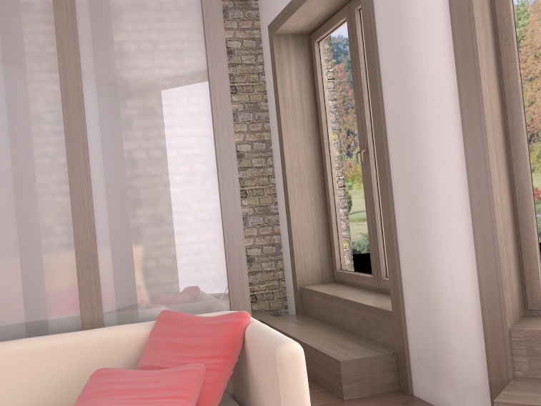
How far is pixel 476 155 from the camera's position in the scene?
10.6ft

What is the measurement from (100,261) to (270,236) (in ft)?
10.8

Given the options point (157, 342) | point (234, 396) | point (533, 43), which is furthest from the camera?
point (533, 43)

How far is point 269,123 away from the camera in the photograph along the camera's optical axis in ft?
20.1

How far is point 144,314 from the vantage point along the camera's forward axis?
9.71ft

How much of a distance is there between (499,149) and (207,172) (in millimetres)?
1565

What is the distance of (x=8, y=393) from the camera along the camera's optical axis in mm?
2538

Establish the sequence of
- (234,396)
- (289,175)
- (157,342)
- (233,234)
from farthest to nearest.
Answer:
(289,175) > (233,234) > (234,396) > (157,342)

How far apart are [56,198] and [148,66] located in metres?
0.76

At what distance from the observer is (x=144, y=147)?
299 centimetres

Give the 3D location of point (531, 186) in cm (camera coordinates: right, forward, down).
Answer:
(141, 348, -9)

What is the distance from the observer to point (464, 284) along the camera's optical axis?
3339 millimetres

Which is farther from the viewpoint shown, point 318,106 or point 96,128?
point 318,106

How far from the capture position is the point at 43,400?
258 centimetres

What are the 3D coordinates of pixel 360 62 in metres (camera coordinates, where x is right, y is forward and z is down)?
(0.69, 4.85, -1.07)

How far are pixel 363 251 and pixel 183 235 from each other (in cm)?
244

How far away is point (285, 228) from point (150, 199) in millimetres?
3069

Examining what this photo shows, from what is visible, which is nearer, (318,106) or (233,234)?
(233,234)

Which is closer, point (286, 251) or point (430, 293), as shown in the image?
point (430, 293)

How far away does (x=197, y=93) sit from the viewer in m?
3.07

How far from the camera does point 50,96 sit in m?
2.92

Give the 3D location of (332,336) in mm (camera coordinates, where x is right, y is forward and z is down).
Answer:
(447, 4595, 960)

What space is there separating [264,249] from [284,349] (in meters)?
4.01
